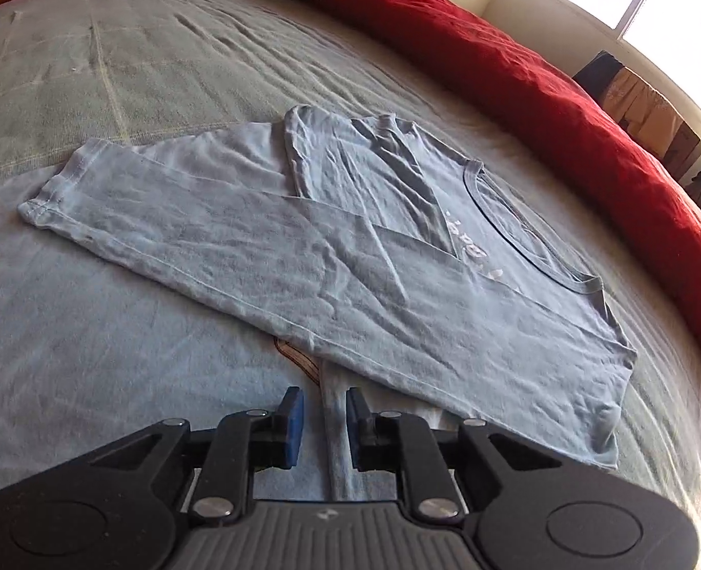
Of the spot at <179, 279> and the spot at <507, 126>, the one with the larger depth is the spot at <507, 126>.
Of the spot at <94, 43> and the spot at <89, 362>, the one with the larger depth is the spot at <94, 43>.
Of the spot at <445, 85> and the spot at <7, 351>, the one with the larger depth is the spot at <445, 85>.
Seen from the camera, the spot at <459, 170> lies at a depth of 40.7 cm.
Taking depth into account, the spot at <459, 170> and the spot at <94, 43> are 48.8 cm apart.
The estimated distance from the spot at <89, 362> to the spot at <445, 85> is 74.6 cm.
